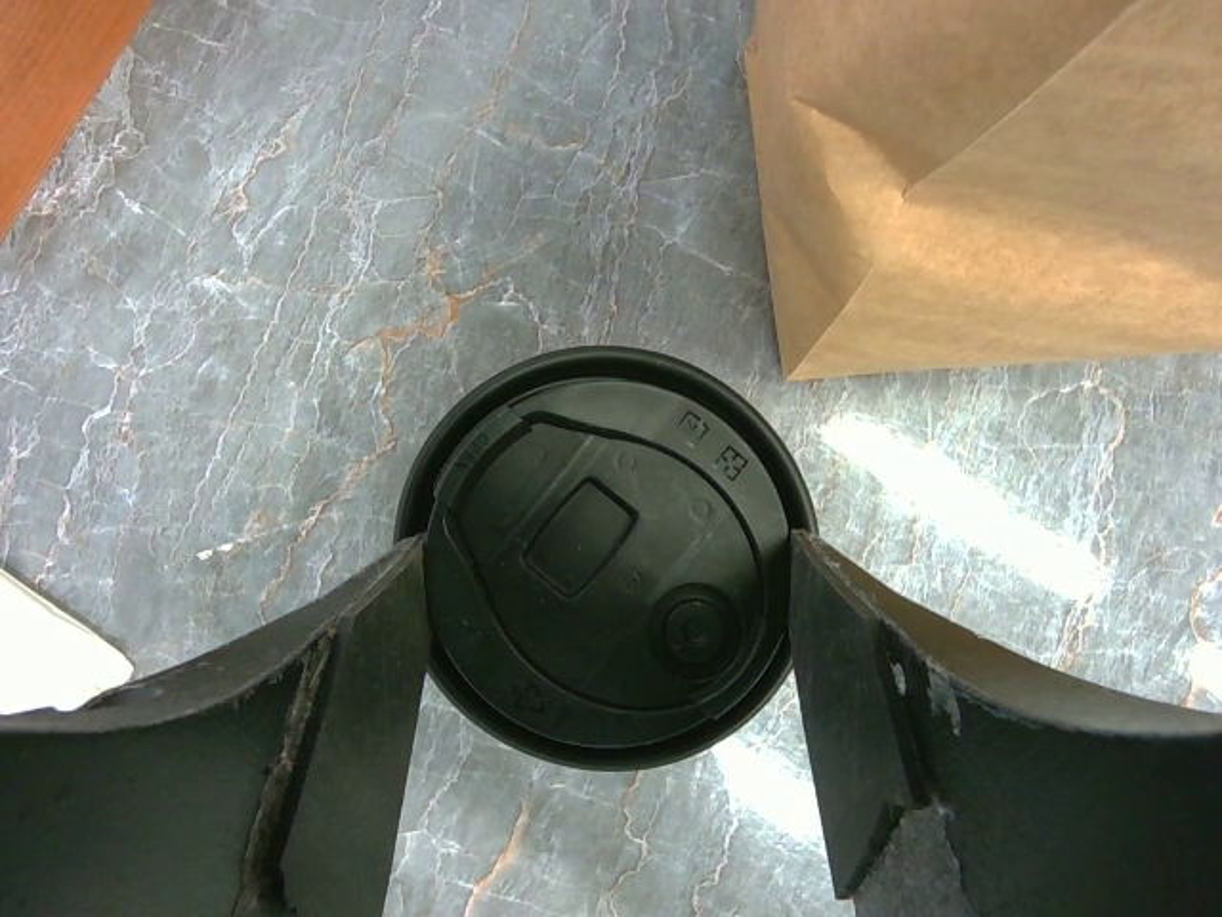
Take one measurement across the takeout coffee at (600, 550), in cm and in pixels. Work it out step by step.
Actual span ≈ 8.4 cm
Edge pixels: (564, 762), (636, 350)
Span in the image = √((636 - 564)² + (762 - 350)²) = 418 px
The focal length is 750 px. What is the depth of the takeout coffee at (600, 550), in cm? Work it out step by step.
Depth = focal length · actual span / span in the image = 750 · 8.4 / 418 = 15.1 cm
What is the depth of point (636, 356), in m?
0.155
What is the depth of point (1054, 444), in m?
0.251
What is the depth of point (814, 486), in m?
0.250
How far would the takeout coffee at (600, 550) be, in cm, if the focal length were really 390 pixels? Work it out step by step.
Depth = focal length · actual span / span in the image = 390 · 8.4 / 418 = 7.8 cm
